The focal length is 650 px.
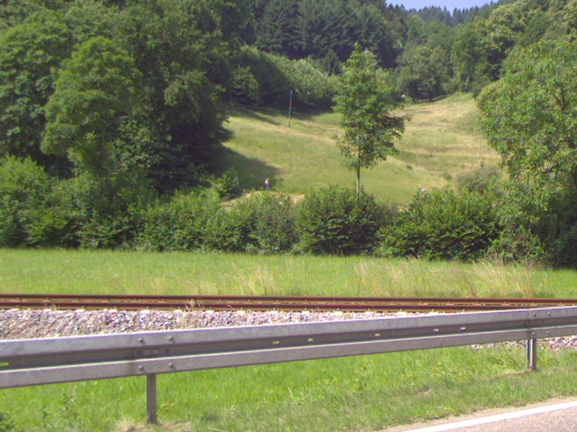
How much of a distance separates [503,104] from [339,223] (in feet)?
40.4

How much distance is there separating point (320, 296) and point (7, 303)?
6.58 metres

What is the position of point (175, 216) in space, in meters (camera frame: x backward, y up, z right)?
(-45.18, -0.02, -7.51)

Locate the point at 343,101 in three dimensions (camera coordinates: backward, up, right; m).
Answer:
(-39.54, 6.71, 3.43)

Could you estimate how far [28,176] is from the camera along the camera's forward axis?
4835cm

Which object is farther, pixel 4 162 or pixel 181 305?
pixel 4 162

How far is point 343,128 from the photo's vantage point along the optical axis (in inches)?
1529

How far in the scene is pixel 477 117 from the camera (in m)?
35.1

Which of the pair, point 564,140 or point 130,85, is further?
point 130,85

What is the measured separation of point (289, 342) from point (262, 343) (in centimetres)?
26

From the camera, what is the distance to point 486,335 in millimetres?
6273

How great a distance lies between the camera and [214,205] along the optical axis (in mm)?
47001

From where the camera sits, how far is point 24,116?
257 ft

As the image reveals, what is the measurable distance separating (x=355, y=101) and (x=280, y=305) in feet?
93.7

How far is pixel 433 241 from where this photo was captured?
3794 centimetres

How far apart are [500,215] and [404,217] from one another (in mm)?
7216

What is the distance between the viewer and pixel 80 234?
150ft

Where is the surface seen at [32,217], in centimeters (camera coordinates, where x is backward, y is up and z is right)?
(-4640, -14, -1728)

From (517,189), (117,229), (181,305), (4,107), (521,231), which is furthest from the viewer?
(4,107)

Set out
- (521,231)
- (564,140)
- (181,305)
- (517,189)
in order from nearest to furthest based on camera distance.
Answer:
(181,305) < (517,189) < (564,140) < (521,231)

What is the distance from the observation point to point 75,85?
149 ft

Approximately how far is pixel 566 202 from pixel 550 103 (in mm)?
9774
